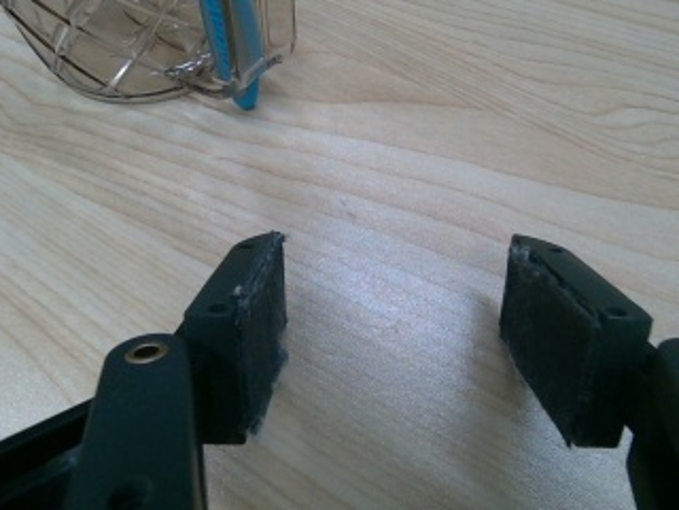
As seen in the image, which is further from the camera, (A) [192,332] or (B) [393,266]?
(B) [393,266]

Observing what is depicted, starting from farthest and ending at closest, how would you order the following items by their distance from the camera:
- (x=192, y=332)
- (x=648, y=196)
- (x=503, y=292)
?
1. (x=648, y=196)
2. (x=503, y=292)
3. (x=192, y=332)

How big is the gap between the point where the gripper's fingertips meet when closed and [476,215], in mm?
32

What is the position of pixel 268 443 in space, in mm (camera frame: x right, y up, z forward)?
(-15, -39, 96)

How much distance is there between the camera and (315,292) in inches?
4.41

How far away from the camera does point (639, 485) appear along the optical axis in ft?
0.21

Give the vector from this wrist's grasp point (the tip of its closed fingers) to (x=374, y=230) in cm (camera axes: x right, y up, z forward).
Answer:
(-0.4, 1.5, 0.8)

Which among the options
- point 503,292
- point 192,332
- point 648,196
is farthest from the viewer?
point 648,196

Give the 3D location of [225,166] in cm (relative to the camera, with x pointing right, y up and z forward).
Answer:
(-3.2, 2.5, 13.2)

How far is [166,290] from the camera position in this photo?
114 mm

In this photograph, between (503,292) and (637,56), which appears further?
(637,56)

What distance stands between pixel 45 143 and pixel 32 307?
0.178 feet

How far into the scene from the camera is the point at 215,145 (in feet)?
0.45

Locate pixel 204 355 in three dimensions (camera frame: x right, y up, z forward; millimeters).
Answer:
(-20, -15, 71)

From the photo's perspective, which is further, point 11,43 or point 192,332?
point 11,43

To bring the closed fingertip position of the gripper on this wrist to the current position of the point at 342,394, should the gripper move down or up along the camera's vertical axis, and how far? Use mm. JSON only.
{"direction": "down", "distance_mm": 22}

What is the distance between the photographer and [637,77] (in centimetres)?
14.8

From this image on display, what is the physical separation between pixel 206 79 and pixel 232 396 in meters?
0.11

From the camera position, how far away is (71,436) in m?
0.07

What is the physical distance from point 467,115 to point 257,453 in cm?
11.0

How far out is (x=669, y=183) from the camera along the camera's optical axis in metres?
0.13

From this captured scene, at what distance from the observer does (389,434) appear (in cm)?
9.6

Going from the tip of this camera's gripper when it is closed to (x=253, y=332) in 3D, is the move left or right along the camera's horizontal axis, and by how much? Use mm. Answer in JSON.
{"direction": "left", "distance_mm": 27}

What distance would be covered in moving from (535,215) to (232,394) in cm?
9.1

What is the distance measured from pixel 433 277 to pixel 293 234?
37 millimetres

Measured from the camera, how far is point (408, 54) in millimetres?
155

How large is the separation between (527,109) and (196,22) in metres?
0.10
